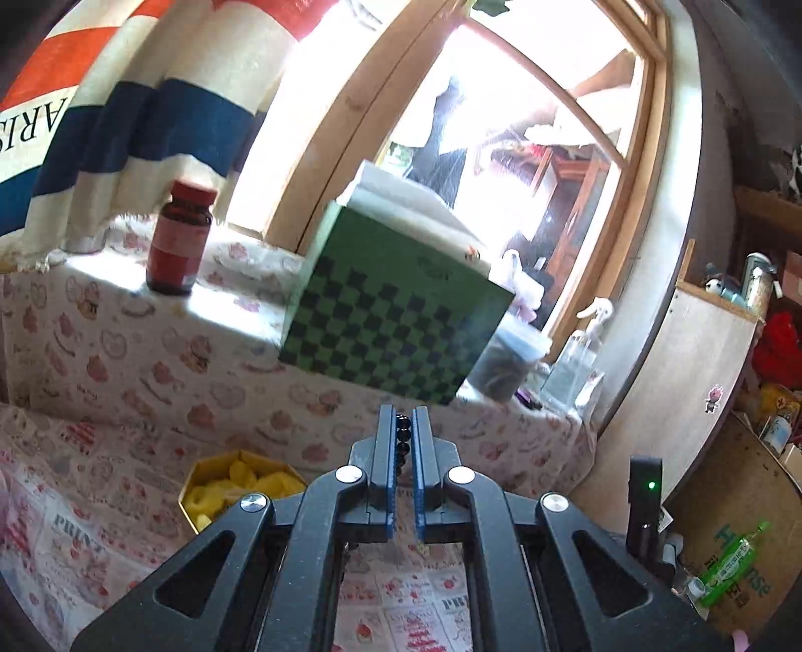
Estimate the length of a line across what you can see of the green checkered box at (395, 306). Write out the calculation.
Real span ≈ 13.1 cm
Opposite edges: (361, 384), (423, 244)
Span in pixels = √((423 - 361)² + (384 - 244)²) = 153 px
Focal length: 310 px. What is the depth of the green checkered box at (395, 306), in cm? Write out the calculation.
Depth = focal length × real span / span in pixels = 310 × 13.1 / 153 = 26.5 cm
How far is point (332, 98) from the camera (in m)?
0.32
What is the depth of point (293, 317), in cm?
22.6
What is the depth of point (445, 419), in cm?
35.1
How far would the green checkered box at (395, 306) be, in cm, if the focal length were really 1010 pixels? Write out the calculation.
Depth = focal length × real span / span in pixels = 1010 × 13.1 / 153 = 86.5 cm
